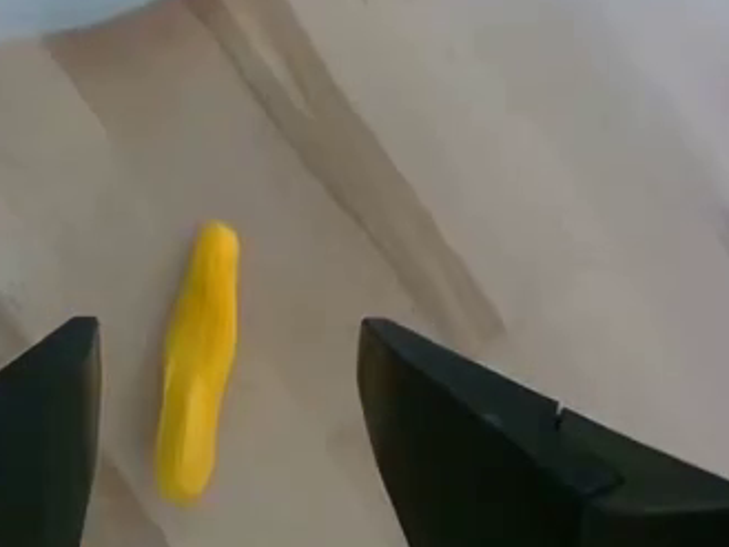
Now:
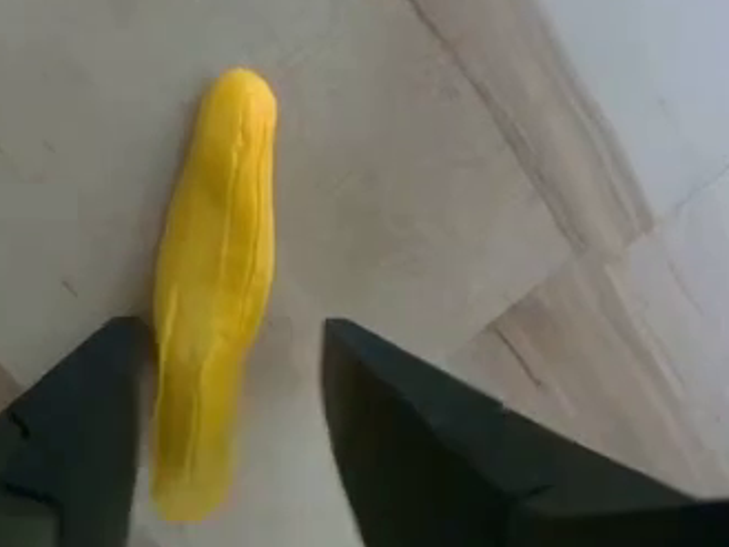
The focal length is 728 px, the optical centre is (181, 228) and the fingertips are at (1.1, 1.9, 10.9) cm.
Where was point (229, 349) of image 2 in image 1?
[208, 390]
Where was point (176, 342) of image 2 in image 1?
[173, 387]
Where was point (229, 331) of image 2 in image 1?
[208, 379]
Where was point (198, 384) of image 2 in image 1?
[187, 411]
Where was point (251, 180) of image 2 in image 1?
[221, 286]
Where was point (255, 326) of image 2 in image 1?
[224, 377]
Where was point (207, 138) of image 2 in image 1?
[197, 261]
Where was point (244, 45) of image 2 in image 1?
[221, 210]
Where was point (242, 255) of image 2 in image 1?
[215, 331]
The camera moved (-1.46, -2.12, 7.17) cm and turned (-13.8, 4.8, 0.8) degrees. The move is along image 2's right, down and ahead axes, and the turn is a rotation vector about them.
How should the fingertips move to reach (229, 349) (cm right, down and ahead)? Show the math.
In image 1: (208, 390)
Lens distortion: small
Corrected for the turn = (208, 390) rotated by (13.8, -4.8, -0.8) degrees = (148, 212)
Disparity in y = 212 - 349 = -137 px
Pixels from centre = 212 - 228 = -16 px
Depth = (focal length * move down - pixels from centre * move ahead) / disparity = (728 * (-2.12) - (-16) * 7.17) / (-137) = (-1543.36 - (-114.72)) / (-137) = -1428.64 / (-137) = 10.4 cm
Right of the camera = (x - centre x) * depth / focal length = (229 - 181) * 10.4 / 728 = 0.7 cm
Down from the camera = (y - centre y) * depth / focal length = (349 - 228) * 10.4 / 728 = 1.7 cm
From the fingertips = (right, down, depth) - fingertips = (0.7, 1.7, 10.4) - (1.1, 1.9, 10.9) = (-0.4, -0.2, -0.5) cm
Between the fingers? yes
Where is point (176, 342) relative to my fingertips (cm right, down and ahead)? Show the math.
In image 1: (173, 387)
Lens distortion: small
Corrected for the turn = (173, 387) rotated by (13.8, -4.8, -0.8) degrees = (113, 210)
Disparity in y = 210 - 342 = -132 px
Pixels from centre = 210 - 228 = -18 px
Depth = (focal length * move down - pixels from centre * move ahead) / disparity = (728 * (-2.12) - (-18) * 7.17) / (-132) = (-1543.36 - (-129.06)) / (-132) = -1414.3 / (-132) = 10.7 cm
Right of the camera = (x - centre x) * depth / focal length = (176 - 181) * 10.7 / 728 = -0.1 cm
Down from the camera = (y - centre y) * depth / focal length = (342 - 228) * 10.7 / 728 = 1.7 cm
From the fingertips = (right, down, depth) - fingertips = (-0.1, 1.7, 10.7) - (1.1, 1.9, 10.9) = (-1.2, -0.2, -0.2) cm
Between the fingers? yes
